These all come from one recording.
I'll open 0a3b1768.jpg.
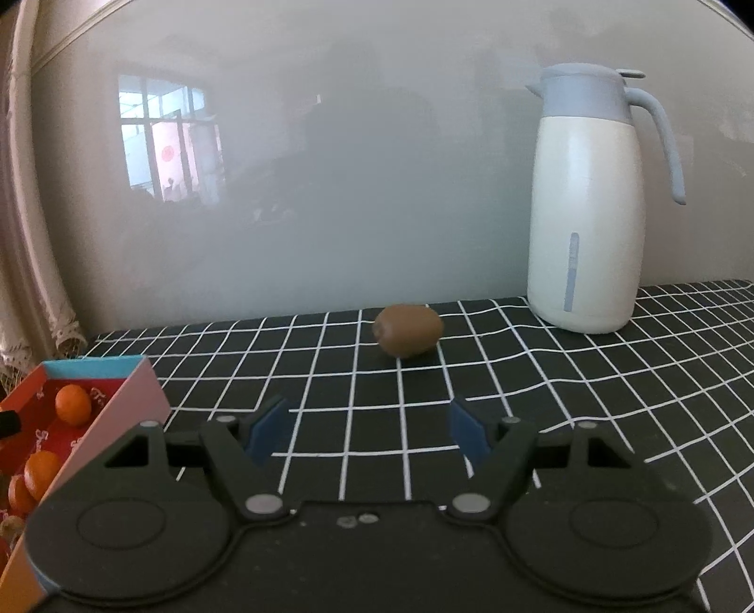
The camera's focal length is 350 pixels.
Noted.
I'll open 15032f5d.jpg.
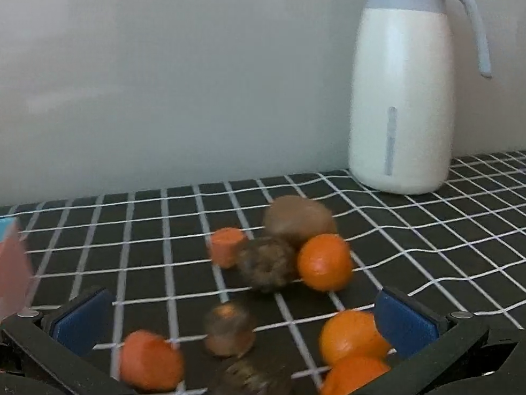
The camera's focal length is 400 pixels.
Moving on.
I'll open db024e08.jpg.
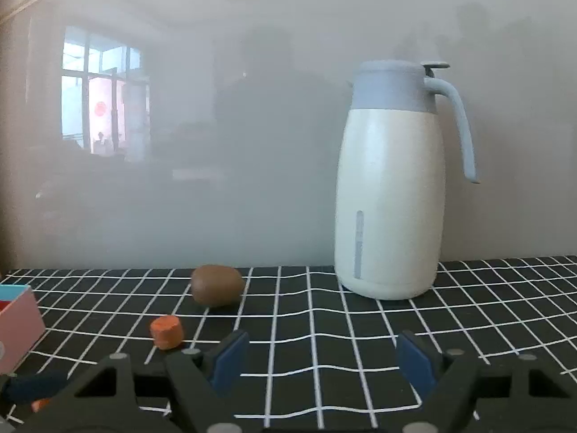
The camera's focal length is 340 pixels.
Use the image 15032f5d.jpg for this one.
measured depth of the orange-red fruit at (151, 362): 197 millimetres.
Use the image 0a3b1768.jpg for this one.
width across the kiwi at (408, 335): 61 millimetres.
